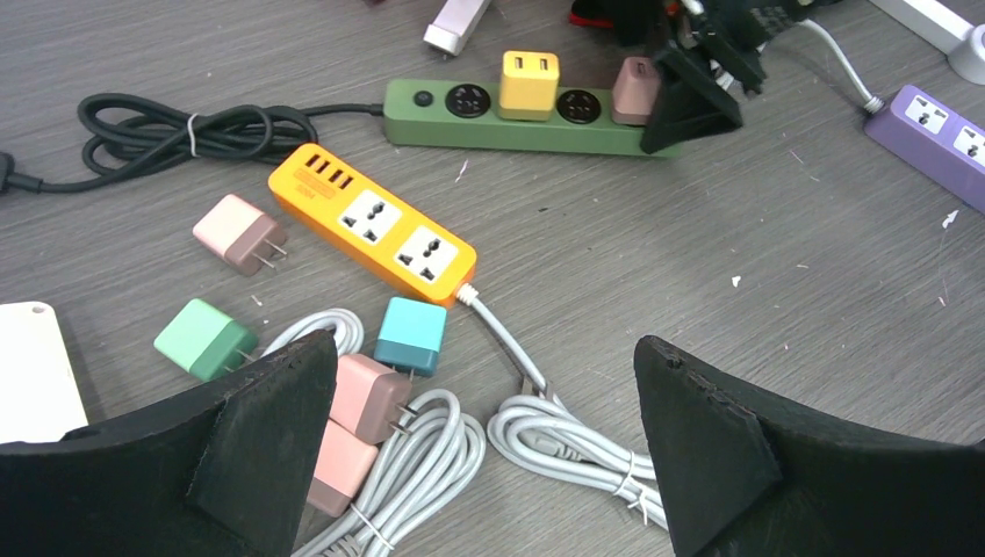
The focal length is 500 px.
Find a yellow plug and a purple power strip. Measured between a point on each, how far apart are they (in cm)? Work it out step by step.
Yellow plug: at (531, 69), depth ≈ 35.9 cm
Purple power strip: at (918, 128), depth ≈ 45.0 cm
Gap across the image ≈ 35.8 cm
Depth gap = 45.0 - 35.9 = 9.1 cm
Total distance = sqrt(gap across the image^2 + depth gap^2) = sqrt(35.8^2 + 9.1^2) = 36.9 cm
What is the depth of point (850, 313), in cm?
40.7
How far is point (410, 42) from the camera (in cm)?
45.7
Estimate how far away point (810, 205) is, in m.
0.442
